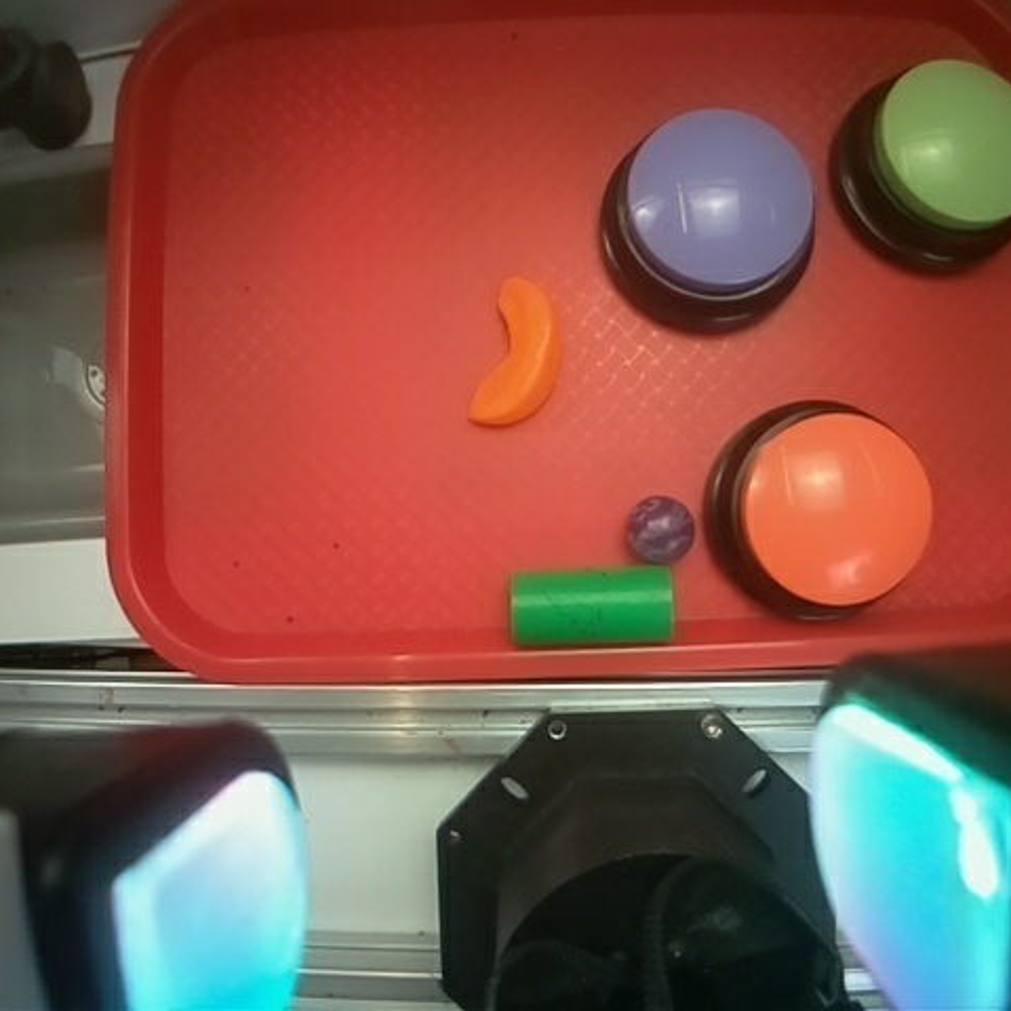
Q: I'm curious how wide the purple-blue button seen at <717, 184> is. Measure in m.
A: Something like 0.071 m.
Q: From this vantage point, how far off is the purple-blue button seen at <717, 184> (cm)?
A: I'd say 25.7 cm.
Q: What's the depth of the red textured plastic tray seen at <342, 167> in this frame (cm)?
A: It's 29.0 cm away.
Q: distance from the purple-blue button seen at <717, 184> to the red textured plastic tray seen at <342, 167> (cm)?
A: About 15.8 cm, straight-line.
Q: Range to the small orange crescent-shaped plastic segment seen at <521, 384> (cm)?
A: Looks like 27.7 cm.
